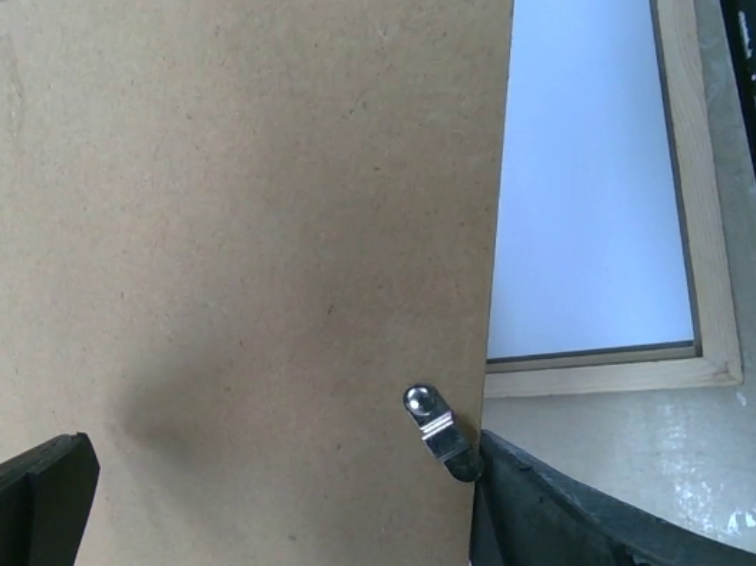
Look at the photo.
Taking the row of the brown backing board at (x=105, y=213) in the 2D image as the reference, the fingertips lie below it.
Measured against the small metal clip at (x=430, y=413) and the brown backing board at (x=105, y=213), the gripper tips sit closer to the small metal clip.
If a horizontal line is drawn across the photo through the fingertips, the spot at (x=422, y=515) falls below it.
